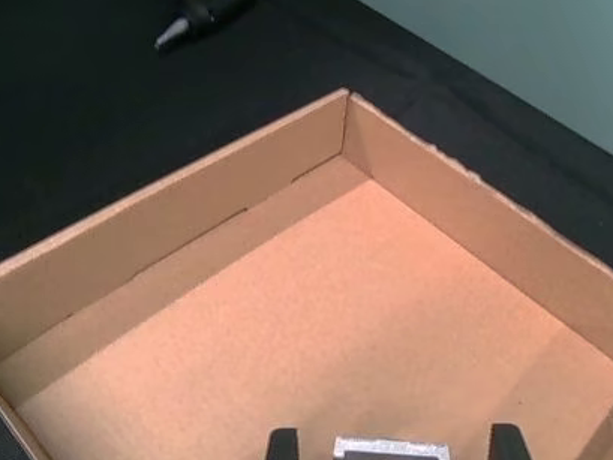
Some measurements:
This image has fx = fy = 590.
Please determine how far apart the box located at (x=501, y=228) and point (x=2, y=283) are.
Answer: Roughly 202 mm.
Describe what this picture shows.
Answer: An open, empty cardboard box sits on a black surface, with dark gripper tips at the bottom edge and a dark object with a pale pointed tip near the top left.
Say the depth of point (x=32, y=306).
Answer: Roughly 228 mm.
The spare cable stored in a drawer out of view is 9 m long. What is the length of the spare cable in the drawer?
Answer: The spare cable is 9 m long.
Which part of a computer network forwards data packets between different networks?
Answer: A router forwards data packets between different networks.
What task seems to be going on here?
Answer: A gripper is positioned over an empty open container, perhaps about to place something in it or having just emptied it.
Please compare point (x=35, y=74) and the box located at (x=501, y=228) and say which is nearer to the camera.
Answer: The box located at (x=501, y=228).
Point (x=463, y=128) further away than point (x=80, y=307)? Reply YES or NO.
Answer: YES.
